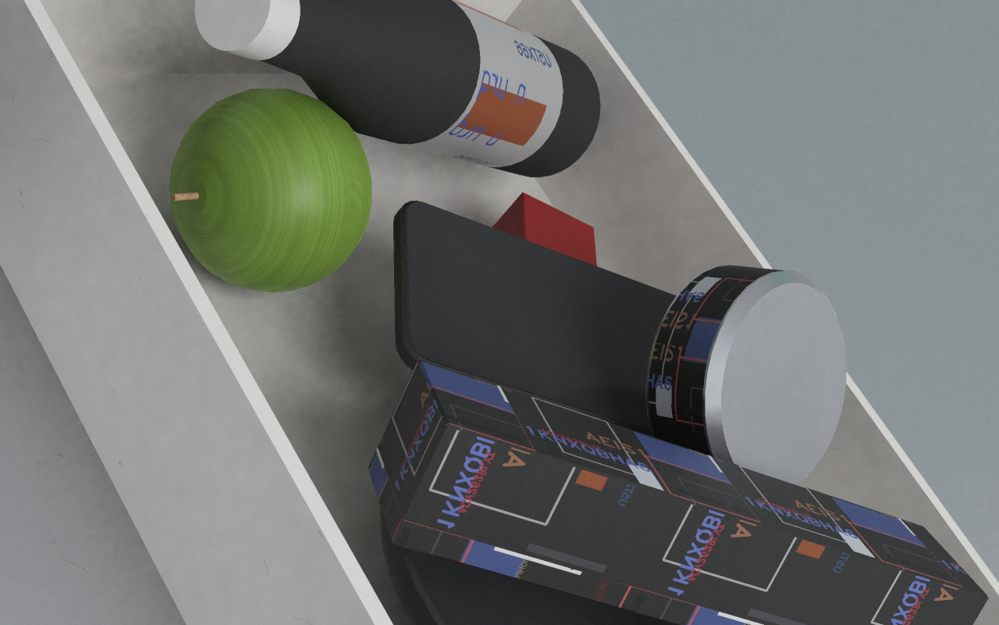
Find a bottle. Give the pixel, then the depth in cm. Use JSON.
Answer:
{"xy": [424, 75], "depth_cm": 58.6}

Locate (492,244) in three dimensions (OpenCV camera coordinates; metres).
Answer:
(-0.003, -0.026, 0.620)

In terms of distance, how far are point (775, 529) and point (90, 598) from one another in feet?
0.705

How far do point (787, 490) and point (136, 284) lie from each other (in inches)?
9.11

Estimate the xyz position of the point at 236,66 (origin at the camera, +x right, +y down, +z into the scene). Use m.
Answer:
(-0.111, -0.104, 0.685)

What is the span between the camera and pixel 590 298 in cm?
63.5

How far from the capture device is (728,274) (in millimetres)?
593

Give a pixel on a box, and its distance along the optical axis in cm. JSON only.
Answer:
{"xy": [644, 519], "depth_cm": 50.6}

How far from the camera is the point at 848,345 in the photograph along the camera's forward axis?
853 mm

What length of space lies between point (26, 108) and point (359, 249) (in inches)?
6.68

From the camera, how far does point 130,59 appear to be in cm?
64.2

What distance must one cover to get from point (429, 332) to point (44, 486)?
0.145 metres

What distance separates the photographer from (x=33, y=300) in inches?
21.24

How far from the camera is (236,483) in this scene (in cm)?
47.8

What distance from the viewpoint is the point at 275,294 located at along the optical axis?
2.023ft

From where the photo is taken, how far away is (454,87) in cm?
60.0

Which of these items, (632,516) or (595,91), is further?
(595,91)

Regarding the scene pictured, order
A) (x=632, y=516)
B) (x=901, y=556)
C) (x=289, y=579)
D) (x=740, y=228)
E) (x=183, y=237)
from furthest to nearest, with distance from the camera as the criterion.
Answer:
(x=740, y=228)
(x=183, y=237)
(x=901, y=556)
(x=632, y=516)
(x=289, y=579)

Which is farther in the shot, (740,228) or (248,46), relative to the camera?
(740,228)
